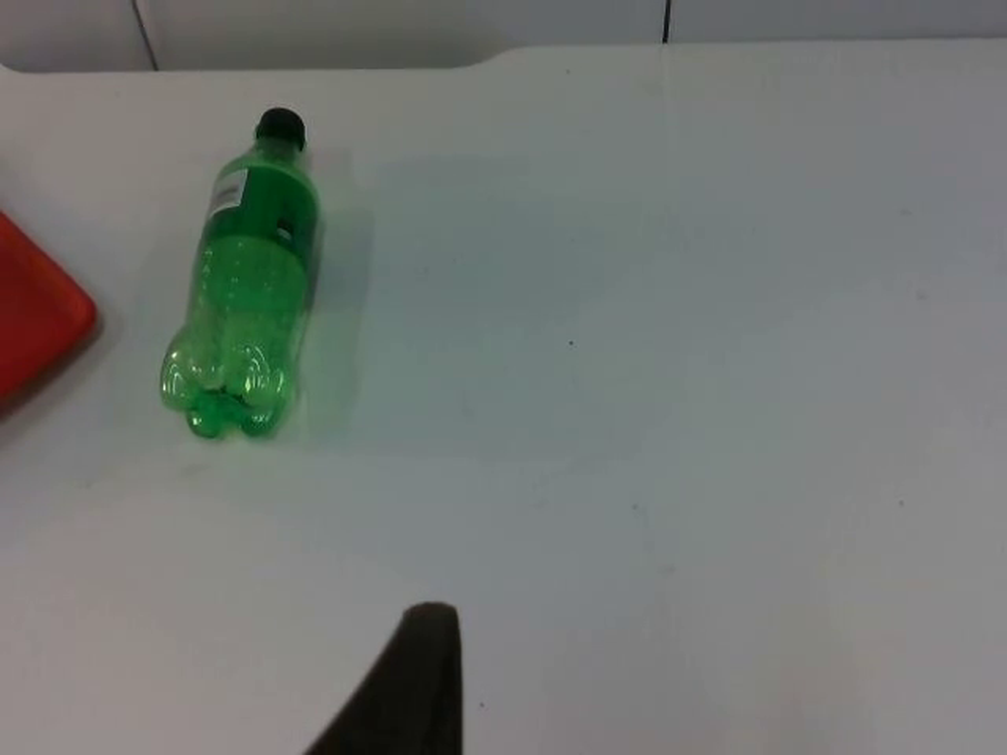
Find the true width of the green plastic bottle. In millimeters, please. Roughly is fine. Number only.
60
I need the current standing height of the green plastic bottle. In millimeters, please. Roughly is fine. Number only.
63
